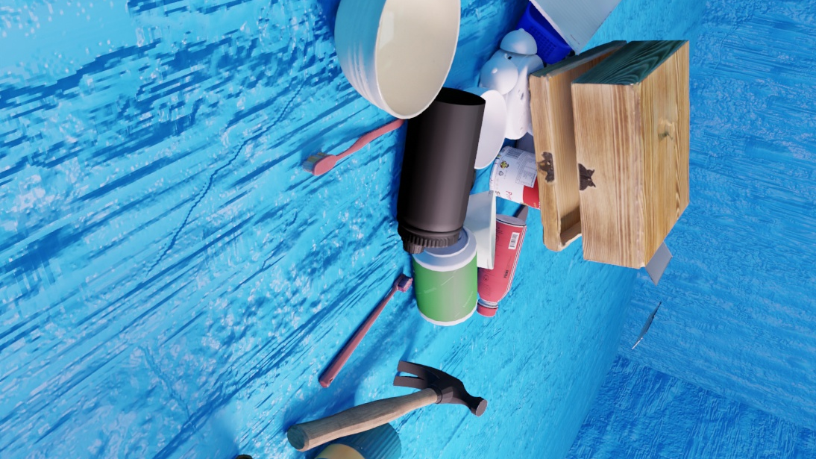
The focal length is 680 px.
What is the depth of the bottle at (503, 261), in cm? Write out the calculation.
Edge pixels: (520, 206), (490, 316)
True size parallel to the image plane ≈ 19.9 cm
Apparent size = √((520 - 490)² + (316 - 206)²) = 114 px
Depth = focal length · true size / apparent size = 680 · 19.9 / 114 = 118.7 cm
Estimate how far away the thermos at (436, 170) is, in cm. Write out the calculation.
Edge pixels: (444, 87), (420, 252)
True size parallel to the image plane ≈ 20.1 cm
Apparent size = √((444 - 420)² + (252 - 87)²) = 167 px
Depth = focal length · true size / apparent size = 680 · 20.1 / 167 = 81.8 cm
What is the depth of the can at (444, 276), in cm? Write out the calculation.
Edge pixels: (464, 227), (464, 321)
True size parallel to the image plane ≈ 12.9 cm
Apparent size = 321 - 227 = 94 px
Depth = focal length · true size / apparent size = 680 · 12.9 / 94 = 93.3 cm
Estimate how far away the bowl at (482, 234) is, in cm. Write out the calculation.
Edge pixels: (482, 191), (479, 268)
True size parallel to the image plane ≈ 11.2 cm
Apparent size = √((482 - 479)² + (268 - 191)²) = 77 px
Depth = focal length · true size / apparent size = 680 · 11.2 / 77 = 98.9 cm
